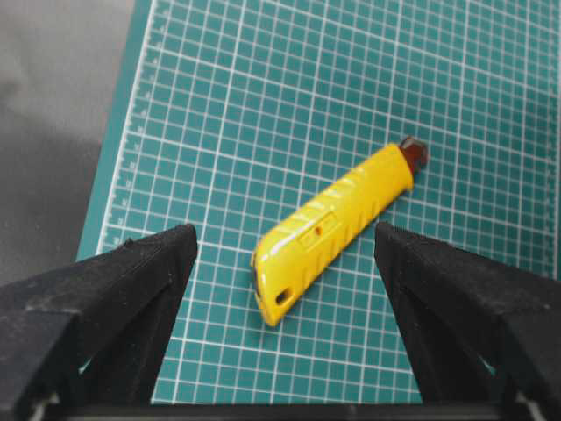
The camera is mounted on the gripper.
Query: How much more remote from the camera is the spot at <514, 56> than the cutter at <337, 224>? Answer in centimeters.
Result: Close to 7.8cm.
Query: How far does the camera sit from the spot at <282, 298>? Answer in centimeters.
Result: The spot at <282, 298> sits about 28.8cm away.
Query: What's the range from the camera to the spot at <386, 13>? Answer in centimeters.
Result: I'd say 34.9cm.
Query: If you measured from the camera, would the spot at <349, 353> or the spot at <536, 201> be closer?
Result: The spot at <349, 353> is the nearer one.
